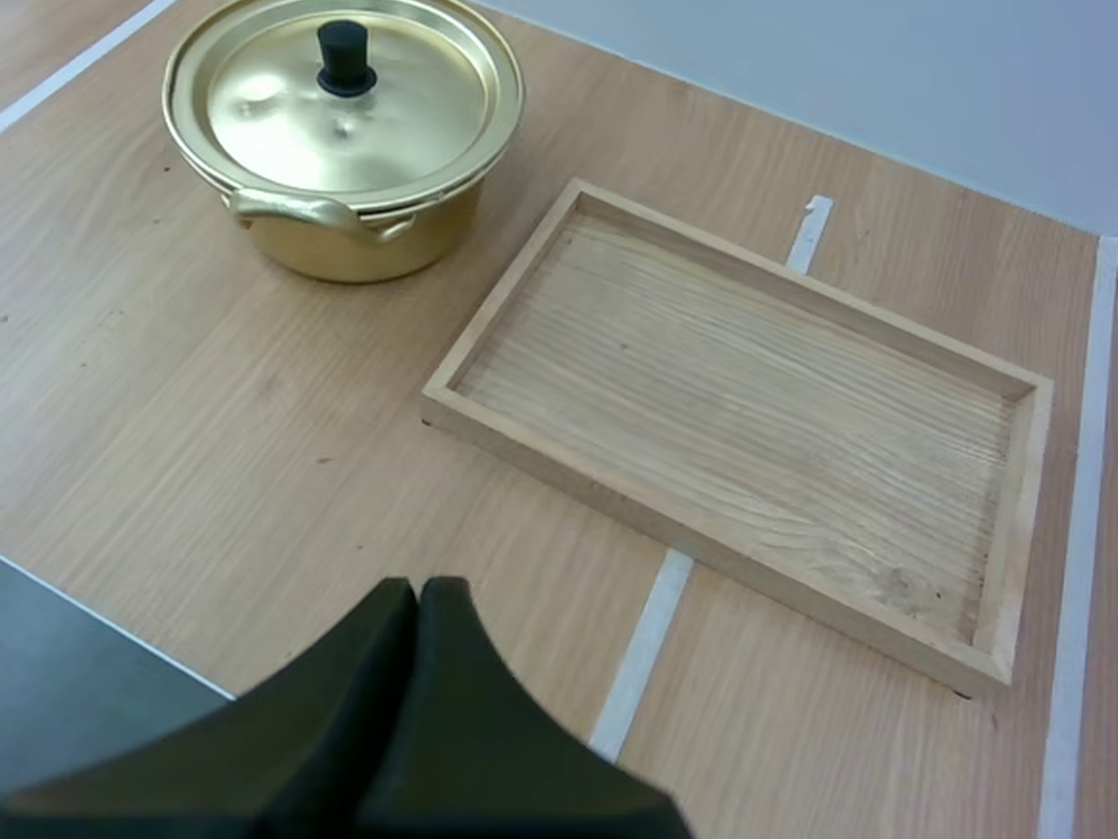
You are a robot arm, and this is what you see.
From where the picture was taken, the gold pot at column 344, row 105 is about 34.4 cm away.
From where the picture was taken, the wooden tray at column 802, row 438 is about 34.9 cm away.
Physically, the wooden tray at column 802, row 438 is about 25.9 cm in length.
